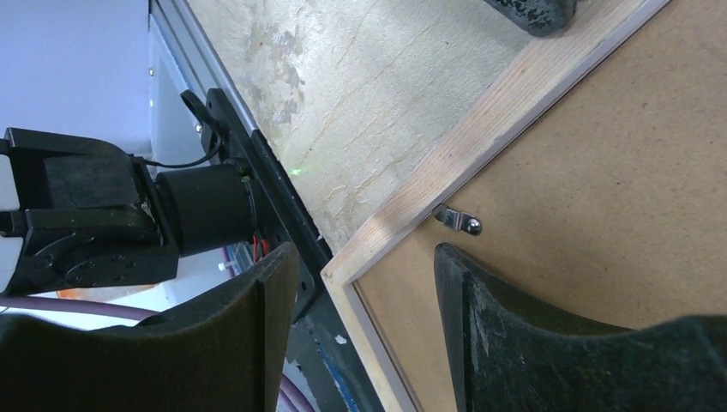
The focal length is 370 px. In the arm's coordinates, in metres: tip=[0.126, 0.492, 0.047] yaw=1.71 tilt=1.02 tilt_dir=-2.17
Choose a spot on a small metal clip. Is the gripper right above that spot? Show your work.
Small metal clip: at (459, 221)
Going straight down, the gripper lands at: (399, 240)
Offset right in the picture ≈ 0.025 m
Offset up in the picture ≈ 0.014 m
Picture right, in the arm's axes = (cos(yaw), sin(yaw)) = (cos(1.71), sin(1.71)) = (-0.139, 0.990)
Picture up, in the arm's axes = (-sin(yaw), cos(yaw)) = (-0.990, -0.139)
Move = offset right × picture right + offset up × picture up = 0.025 × (-0.139, 0.990) + 0.014 × (-0.990, -0.139) = (-0.017, 0.023) m
Target = tip + move = (0.126, 0.492) + (-0.017, 0.023) = (0.109, 0.515) m
Length of the move = √((-0.017)² + 0.023²) = 0.029 m
Lined up (within 0.02 m)? 0.029 ≥ 0.02, so no
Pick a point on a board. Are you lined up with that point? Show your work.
Board: at (600, 172)
Going straight down, the gripper lands at: (399, 240)
Offset right in the picture ≈ 0.070 m
Offset up in the picture ≈ 0.039 m
Picture right, in the arm's axes = (cos(yaw), sin(yaw)) = (cos(1.71), sin(1.71)) = (-0.139, 0.990)
Picture up, in the arm's axes = (-sin(yaw), cos(yaw)) = (-0.990, -0.139)
Move = offset right × picture right + offset up × picture up = 0.070 × (-0.139, 0.990) + 0.039 × (-0.990, -0.139) = (-0.048, 0.064) m
Target = tip + move = (0.126, 0.492) + (-0.048, 0.064) = (0.078, 0.556) m
Length of the move = √((-0.048)² + 0.064²) = 0.080 m
Lined up (within 0.02 m)? 0.080 ≥ 0.02, so no
